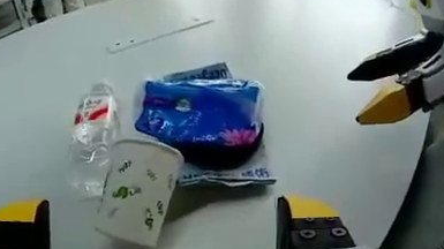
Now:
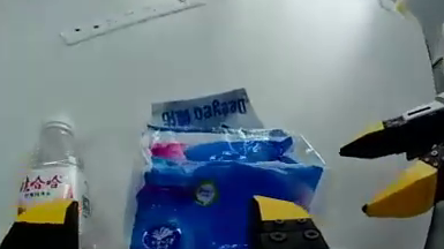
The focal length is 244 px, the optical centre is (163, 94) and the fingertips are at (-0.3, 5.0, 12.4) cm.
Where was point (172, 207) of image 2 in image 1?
[162, 111]
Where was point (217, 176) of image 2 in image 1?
[190, 95]
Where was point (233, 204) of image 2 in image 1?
[202, 112]
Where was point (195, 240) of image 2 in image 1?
[175, 127]
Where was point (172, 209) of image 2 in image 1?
[162, 112]
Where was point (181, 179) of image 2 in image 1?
[166, 94]
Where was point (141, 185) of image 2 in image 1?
[144, 95]
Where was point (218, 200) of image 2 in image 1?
[191, 108]
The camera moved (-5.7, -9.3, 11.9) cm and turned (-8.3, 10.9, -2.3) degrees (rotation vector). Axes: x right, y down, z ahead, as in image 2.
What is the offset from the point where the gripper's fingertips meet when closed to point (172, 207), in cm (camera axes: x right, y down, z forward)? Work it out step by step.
Match in image 1: (162, 111)
Lens distortion: too large to triangulate
Depth ≈ 14.2 cm
Right of the camera ≈ 0.6 cm
Down from the camera ≈ 7.2 cm
From the fingertips = (right, down, depth) − fingertips = (0.6, 7.2, 14.2) − (-0.3, 5.0, 12.4) = (0.9, 2.2, 1.8) cm
Between the fingers? no
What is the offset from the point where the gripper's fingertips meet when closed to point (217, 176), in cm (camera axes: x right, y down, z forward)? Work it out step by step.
Match in image 1: (190, 95)
Lens distortion: small
With the camera's turn undone = (190, 95) rotated by (8.3, -10.9, 2.3) degrees = (144, 60)
Disparity in y = 60 − 176 = -116 px
Pixels from centre = 60 − 94 = -34 px
Depth = (focal length × move down − pixels from centre × move ahead) / disparity = (244 × (-9.3) − (-34) × 11.9) / (-116) = (-2269.2 − (-404.6)) / (-116) = -1864.6 / (-116) = 16.1 cm
Right of the camera ≈ 3.8 cm
Down from the camera ≈ 5.8 cm
From the fingertips = (right, down, depth) − fingertips = (3.8, 5.8, 16.1) − (-0.3, 5.0, 12.4) = (4.1, 0.8, 3.7) cm
Between the fingers? no
